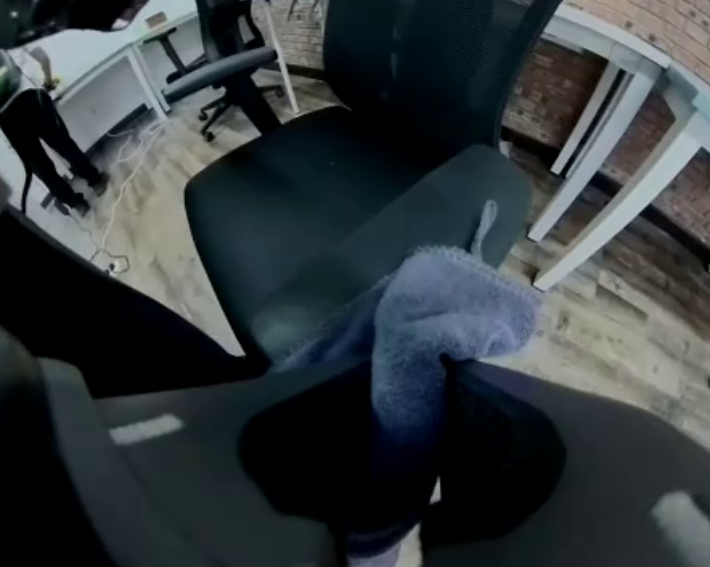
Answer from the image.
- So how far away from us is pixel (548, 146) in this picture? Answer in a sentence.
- The distance between the lens and pixel (548, 146) is 843 millimetres.
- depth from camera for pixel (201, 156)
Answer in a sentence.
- Pixel (201, 156) sits 1302 millimetres from the camera.
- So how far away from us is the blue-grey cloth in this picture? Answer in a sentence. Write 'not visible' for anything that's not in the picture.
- The camera sees the blue-grey cloth at a depth of 96 millimetres.
